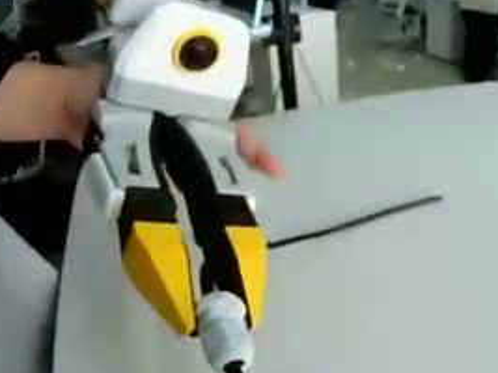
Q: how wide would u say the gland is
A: Approx. 0.8 inches.
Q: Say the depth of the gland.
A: Approx. 5.4 inches.
